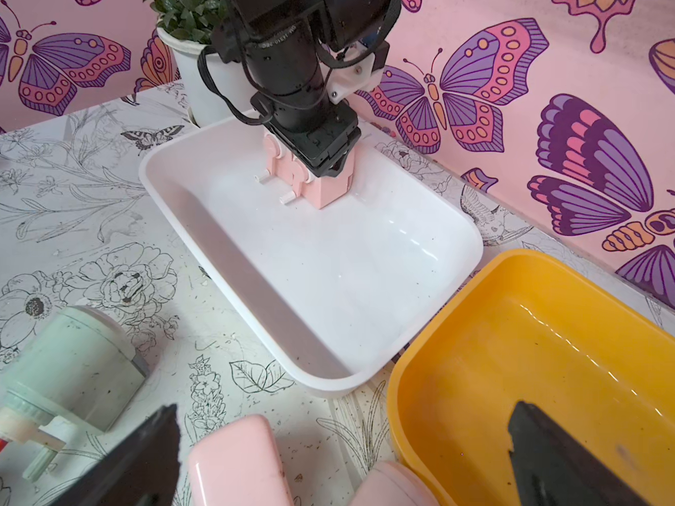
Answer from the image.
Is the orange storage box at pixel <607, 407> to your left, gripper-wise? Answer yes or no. no
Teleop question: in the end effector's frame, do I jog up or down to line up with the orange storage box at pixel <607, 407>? You'd move down.
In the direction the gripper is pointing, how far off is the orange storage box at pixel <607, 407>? It's 16.5 centimetres.
